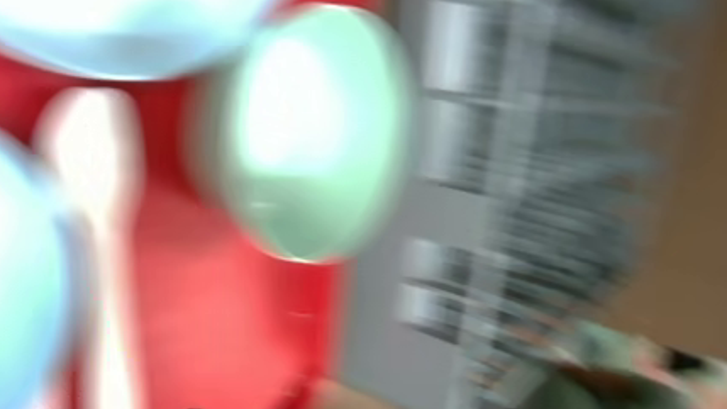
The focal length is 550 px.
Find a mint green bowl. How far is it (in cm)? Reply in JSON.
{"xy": [299, 148], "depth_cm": 30.7}
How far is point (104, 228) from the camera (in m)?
0.219
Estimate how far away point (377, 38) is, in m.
0.271
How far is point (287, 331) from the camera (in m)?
0.345
